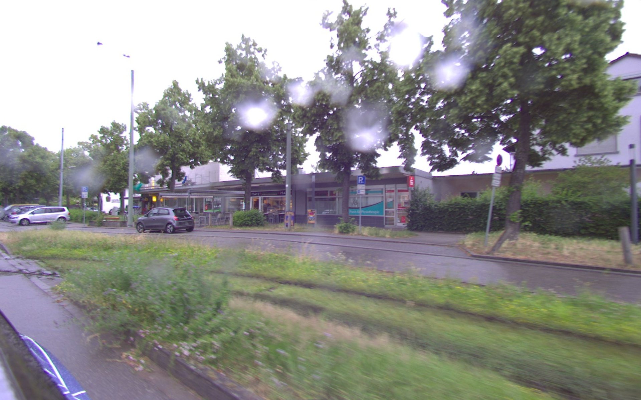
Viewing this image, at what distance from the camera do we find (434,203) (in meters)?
19.6

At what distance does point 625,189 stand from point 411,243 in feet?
34.4

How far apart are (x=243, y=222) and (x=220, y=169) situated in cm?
1486

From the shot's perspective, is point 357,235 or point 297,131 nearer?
point 357,235

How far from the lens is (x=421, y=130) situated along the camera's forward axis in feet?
55.7

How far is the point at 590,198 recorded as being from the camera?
14.8m

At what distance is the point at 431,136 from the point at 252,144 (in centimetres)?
1174

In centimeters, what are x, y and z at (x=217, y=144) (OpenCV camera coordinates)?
(-630, -342, 2139)

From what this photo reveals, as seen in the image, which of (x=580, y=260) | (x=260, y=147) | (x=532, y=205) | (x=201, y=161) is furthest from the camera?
(x=201, y=161)

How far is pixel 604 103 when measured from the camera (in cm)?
1074

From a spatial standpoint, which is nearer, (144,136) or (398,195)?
(398,195)

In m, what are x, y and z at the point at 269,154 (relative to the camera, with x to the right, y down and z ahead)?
(-2.98, -2.76, 21.41)

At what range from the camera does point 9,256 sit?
10.3 m

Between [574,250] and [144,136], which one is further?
[144,136]

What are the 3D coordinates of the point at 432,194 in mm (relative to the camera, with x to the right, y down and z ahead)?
(8128, -313, 23113)

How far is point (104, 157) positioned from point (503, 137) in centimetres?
4027

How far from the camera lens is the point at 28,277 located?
703 cm

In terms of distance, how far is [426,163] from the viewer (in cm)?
1636

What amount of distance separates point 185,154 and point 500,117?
2475 cm

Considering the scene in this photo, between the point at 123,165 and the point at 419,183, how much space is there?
107 feet

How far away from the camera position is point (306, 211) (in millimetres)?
27551

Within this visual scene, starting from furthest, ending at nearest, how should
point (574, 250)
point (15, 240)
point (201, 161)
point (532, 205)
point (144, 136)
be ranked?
point (201, 161) > point (144, 136) > point (532, 205) > point (15, 240) > point (574, 250)

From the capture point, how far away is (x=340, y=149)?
52.9 ft
